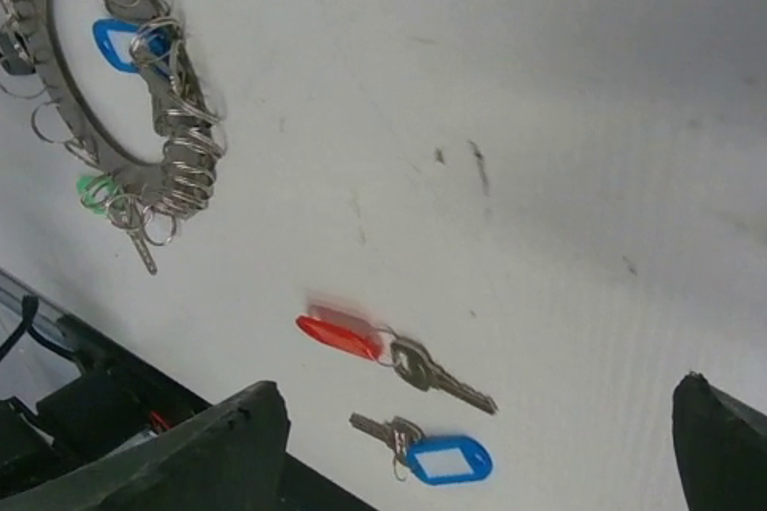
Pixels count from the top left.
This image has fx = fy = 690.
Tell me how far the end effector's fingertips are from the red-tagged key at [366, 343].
16 cm
